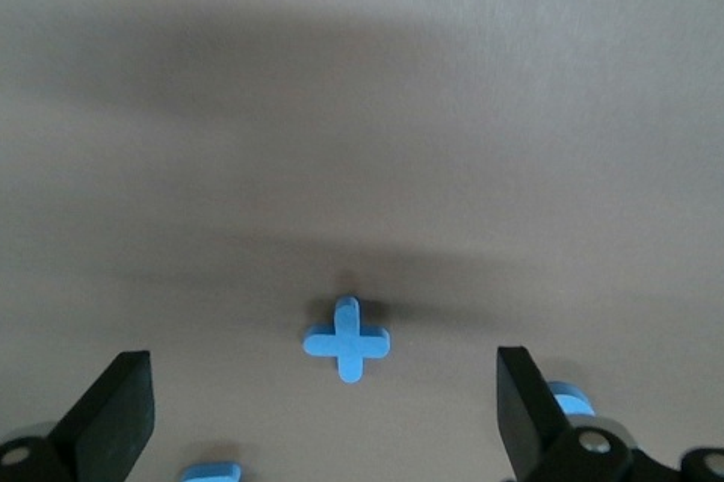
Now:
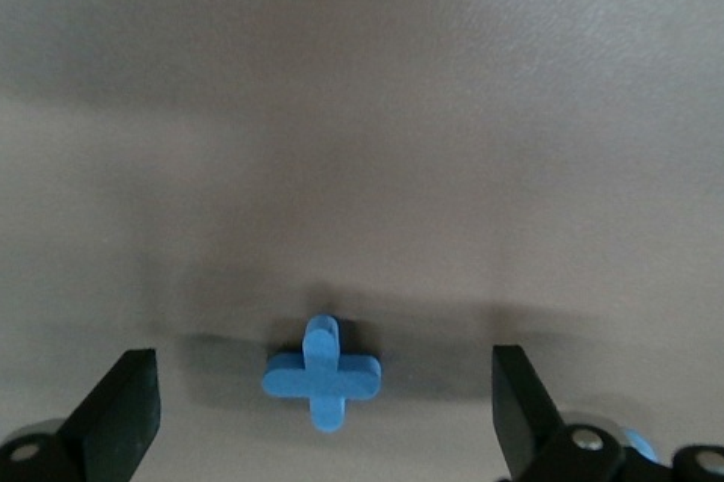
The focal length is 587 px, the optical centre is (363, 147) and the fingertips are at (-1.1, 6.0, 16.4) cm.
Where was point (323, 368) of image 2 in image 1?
[348, 333]
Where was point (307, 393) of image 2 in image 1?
[336, 353]
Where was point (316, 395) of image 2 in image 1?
[343, 354]
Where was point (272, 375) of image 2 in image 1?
[310, 339]
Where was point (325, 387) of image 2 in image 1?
[349, 348]
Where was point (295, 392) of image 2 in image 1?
[327, 352]
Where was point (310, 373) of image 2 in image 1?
[339, 338]
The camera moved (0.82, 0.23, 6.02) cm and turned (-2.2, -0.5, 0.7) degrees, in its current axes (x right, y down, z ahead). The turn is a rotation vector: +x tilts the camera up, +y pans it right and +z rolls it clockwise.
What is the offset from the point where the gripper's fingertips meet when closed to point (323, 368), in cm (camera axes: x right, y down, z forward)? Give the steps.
Same point in image 1: (348, 333)
Lens distortion: small
Without the rotation = (348, 333) rotated by (2.2, 0.5, -0.7) degrees = (355, 309)
Disparity in y = 309 − 368 = -59 px
Pixels from centre = 309 − 147 = 162 px
Depth = (focal length × move down − pixels from centre × move ahead) ÷ disparity = (587 × 0.23 − 162 × 6.02) ÷ (-59) = (135.01 − 975.24) ÷ (-59) = -840.23 ÷ (-59) = 14.2 cm
Right of the camera = (x − centre x) × depth ÷ focal length = (323 − 363) × 14.2 ÷ 587 = -1.0 cm
Down from the camera = (y − centre y) × depth ÷ focal length = (368 − 147) × 14.2 ÷ 587 = 5.3 cm
Offset = (right, down, depth) − fingertips = (-1.0, 5.3, 14.2) − (-1.1, 6.0, 16.4) = (0.1, -0.7, -2.2) cm
Between the fingers? yes
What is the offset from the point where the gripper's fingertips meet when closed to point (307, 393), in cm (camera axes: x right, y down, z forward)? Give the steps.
Same point in image 1: (336, 353)
Lens distortion: small
Without the rotation = (336, 353) rotated by (2.2, 0.5, -0.7) degrees = (344, 328)
Disparity in y = 328 − 393 = -65 px
Pixels from centre = 328 − 147 = 181 px
Depth = (focal length × move down − pixels from centre × move ahead) ÷ disparity = (587 × 0.23 − 181 × 6.02) ÷ (-65) = (135.01 − 1089.62) ÷ (-65) = -954.61 ÷ (-65) = 14.7 cm
Right of the camera = (x − centre x) × depth ÷ focal length = (307 − 363) × 14.7 ÷ 587 = -1.4 cm
Down from the camera = (y − centre y) × depth ÷ focal length = (393 − 147) × 14.7 ÷ 587 = 6.2 cm
Offset = (right, down, depth) − fingertips = (-1.4, 6.2, 14.7) − (-1.1, 6.0, 16.4) = (-0.3, 0.2, -1.7) cm
Between the fingers? yes
